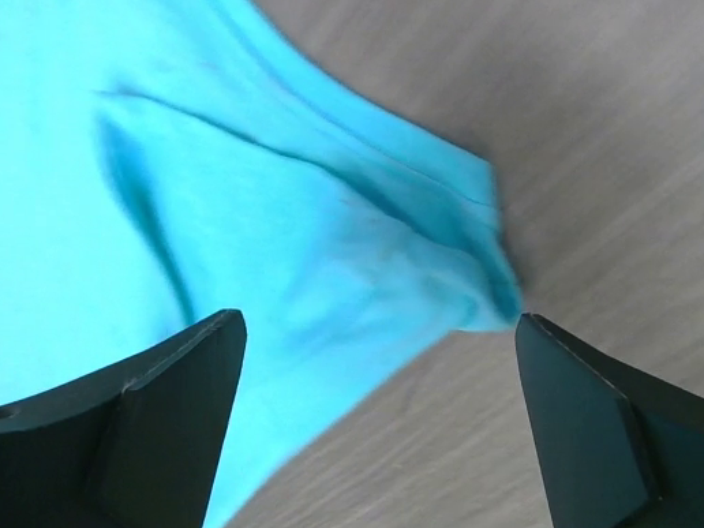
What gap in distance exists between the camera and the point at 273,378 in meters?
0.28

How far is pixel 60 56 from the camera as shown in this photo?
28.7 centimetres

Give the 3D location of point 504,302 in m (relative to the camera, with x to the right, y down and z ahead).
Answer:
(0.058, 0.015, 0.201)

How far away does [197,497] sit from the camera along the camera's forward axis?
12.0cm

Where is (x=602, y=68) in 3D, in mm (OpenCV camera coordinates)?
(83, -65, 170)

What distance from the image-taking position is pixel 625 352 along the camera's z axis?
0.19 meters

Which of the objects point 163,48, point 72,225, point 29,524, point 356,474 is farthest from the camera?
point 72,225

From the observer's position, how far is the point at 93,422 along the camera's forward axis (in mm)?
78

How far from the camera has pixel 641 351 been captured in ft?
0.62

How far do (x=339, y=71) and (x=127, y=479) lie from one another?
172 millimetres

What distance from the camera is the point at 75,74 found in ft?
0.94

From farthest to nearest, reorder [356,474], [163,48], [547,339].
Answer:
[356,474], [163,48], [547,339]

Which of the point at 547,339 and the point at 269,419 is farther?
the point at 269,419

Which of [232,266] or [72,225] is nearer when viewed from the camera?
[232,266]

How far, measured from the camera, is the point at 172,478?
10.6 cm

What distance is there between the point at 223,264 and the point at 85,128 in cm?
10.9

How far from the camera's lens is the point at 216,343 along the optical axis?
0.13 meters

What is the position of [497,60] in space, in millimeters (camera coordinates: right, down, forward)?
(51, -72, 185)

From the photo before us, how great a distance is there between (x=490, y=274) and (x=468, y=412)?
68 millimetres

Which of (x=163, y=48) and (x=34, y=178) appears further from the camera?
(x=34, y=178)

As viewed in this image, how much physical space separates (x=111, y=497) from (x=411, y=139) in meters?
0.16

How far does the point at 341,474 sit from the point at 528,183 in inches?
6.97

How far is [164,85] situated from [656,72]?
8.29 inches
